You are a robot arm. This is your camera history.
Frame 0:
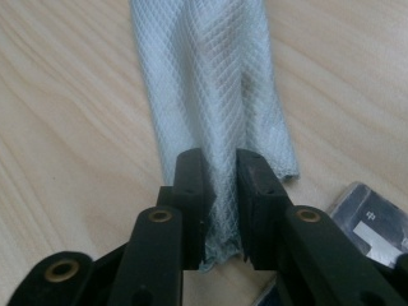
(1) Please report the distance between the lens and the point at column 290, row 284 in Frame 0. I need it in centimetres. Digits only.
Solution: 6.7
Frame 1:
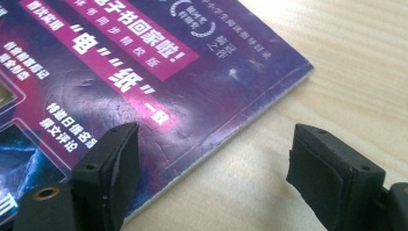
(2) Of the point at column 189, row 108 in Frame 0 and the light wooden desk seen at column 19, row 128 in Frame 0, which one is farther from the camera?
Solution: light wooden desk seen at column 19, row 128 in Frame 0
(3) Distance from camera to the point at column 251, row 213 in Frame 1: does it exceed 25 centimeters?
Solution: nope
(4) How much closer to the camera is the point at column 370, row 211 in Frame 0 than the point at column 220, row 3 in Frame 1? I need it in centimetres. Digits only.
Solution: 4.0
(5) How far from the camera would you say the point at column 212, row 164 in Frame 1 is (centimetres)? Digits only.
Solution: 11.3
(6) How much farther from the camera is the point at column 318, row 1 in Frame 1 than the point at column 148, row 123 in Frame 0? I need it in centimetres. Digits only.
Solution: 2.3
